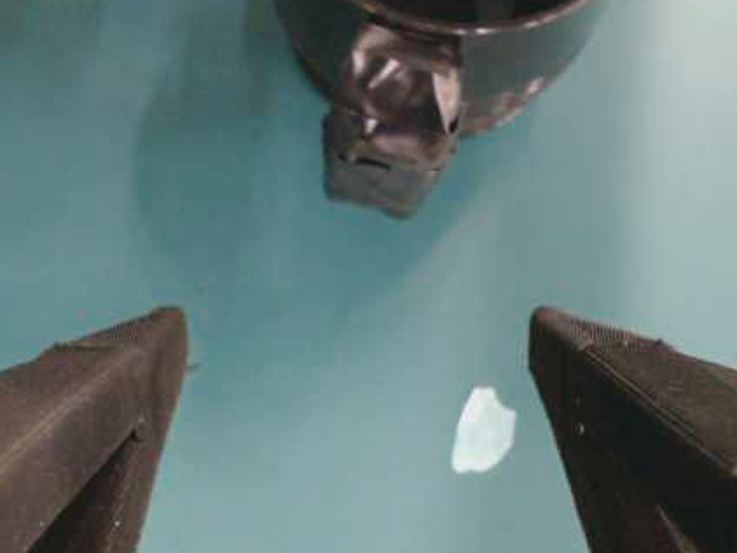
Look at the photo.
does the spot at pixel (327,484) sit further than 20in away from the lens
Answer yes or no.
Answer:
no
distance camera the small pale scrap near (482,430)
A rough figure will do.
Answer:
I'd say 24cm.
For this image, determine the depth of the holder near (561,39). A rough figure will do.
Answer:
Depth: 20cm.
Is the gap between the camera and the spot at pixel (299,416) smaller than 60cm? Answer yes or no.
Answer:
yes
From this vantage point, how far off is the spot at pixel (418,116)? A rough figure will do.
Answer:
It's roughly 18cm from the lens.
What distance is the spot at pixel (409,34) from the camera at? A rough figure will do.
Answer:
The spot at pixel (409,34) sits about 18cm away.
